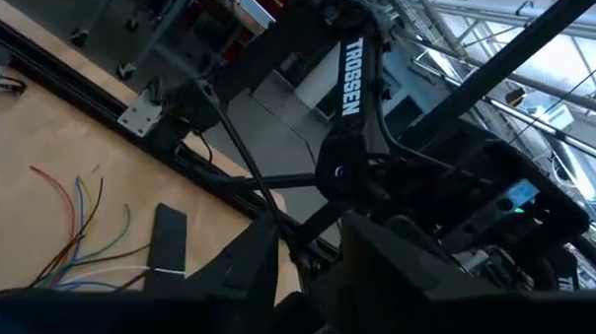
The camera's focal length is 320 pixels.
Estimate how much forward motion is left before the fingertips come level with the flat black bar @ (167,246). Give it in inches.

Approximately 11.4 inches

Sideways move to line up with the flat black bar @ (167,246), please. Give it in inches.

6.9 inches to the left

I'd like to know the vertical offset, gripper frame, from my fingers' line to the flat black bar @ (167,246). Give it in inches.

8.0 inches down

